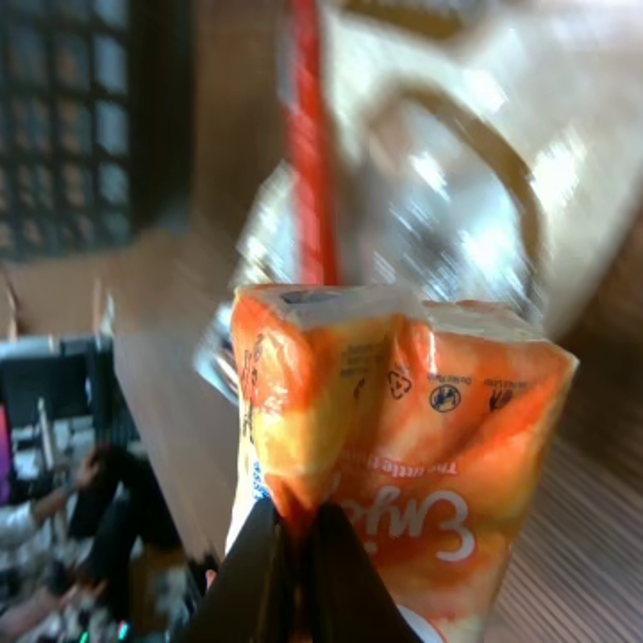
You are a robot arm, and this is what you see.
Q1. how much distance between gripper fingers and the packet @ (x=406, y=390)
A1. 1.1in

